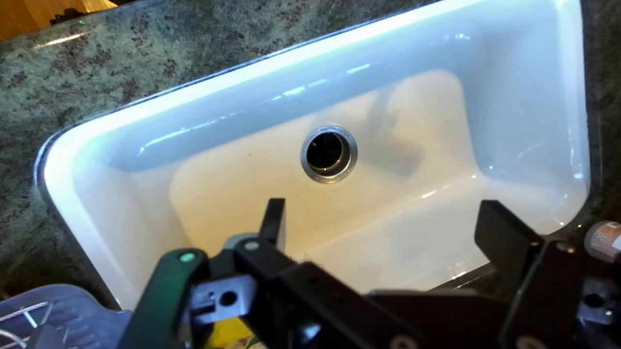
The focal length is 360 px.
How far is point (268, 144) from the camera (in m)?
0.650
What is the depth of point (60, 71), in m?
0.346
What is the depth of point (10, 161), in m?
0.355
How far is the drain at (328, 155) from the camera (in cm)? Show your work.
Physical size ≈ 11.3 cm
Edges: (328, 125), (328, 182)
Size in the image = 182 - 125 = 57 px
Depth = focal length × physical size / size in the image = 360 × 11.3 / 57 = 71.4 cm
